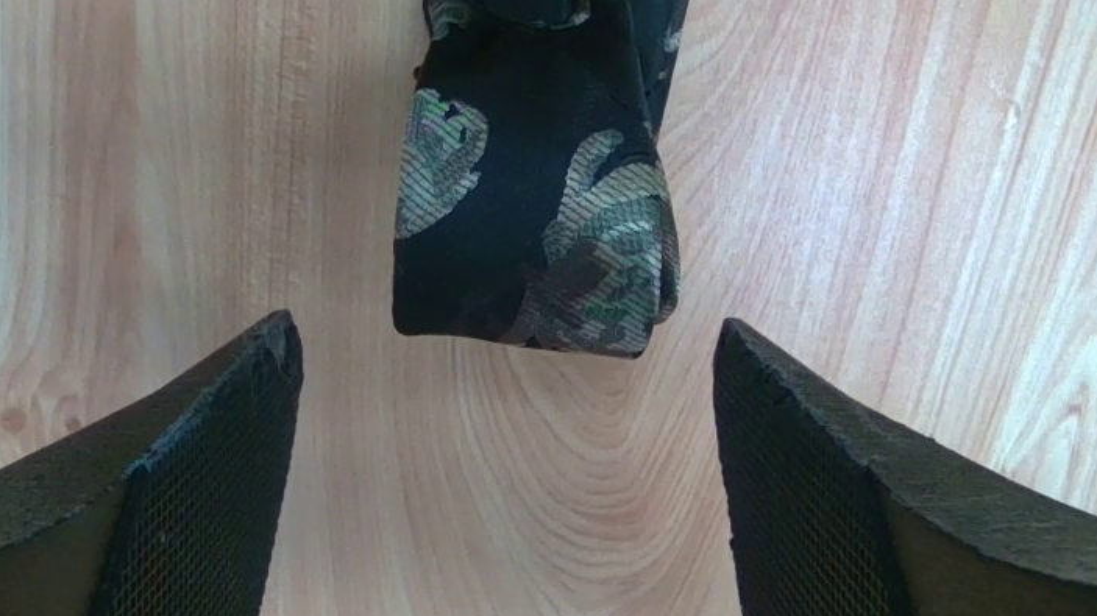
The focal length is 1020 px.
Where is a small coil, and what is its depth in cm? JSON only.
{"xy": [528, 225], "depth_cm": 12.9}
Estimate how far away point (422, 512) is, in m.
0.197
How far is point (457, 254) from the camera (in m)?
0.130
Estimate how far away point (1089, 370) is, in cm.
18.8
